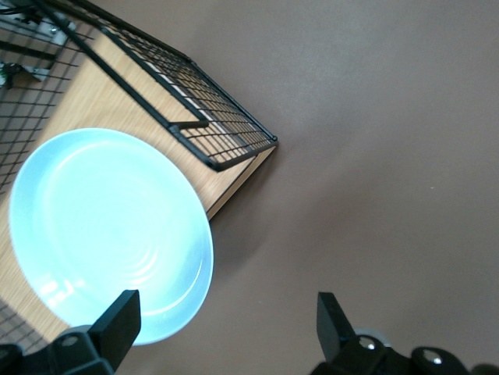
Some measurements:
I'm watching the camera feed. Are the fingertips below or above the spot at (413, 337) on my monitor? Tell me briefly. The fingertips appear above the spot at (413, 337) in the image.
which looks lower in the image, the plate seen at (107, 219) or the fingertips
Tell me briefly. The fingertips are lower in the image.
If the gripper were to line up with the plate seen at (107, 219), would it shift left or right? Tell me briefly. Left, judging by the image.
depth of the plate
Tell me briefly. The plate sits about 26.2 cm away.
